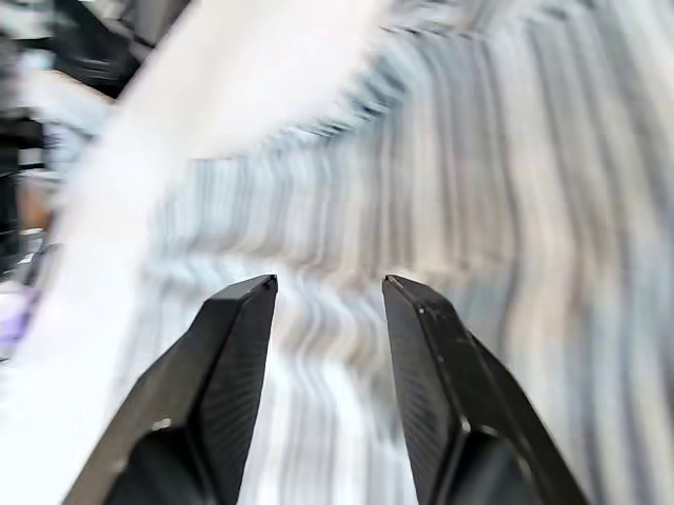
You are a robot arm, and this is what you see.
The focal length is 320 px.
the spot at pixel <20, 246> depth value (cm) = 18
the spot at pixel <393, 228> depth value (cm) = 16
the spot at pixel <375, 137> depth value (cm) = 19
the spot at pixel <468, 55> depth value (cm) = 17
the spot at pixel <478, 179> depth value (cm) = 14
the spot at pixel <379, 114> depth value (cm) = 19
